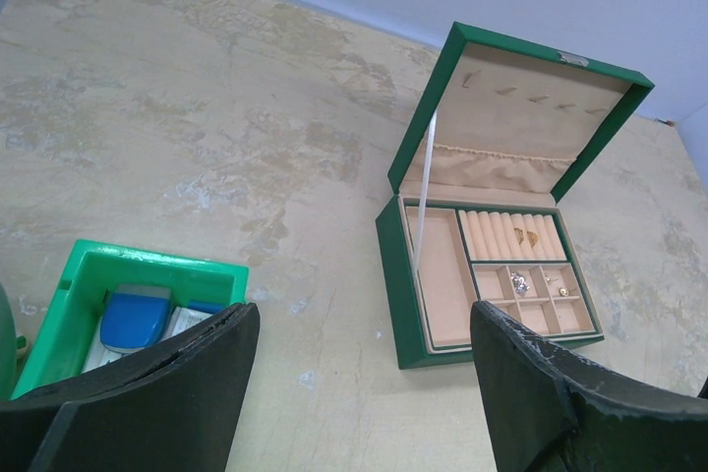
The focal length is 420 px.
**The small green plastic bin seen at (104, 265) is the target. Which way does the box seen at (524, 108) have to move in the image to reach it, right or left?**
left

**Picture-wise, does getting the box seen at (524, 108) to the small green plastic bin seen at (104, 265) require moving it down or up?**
down

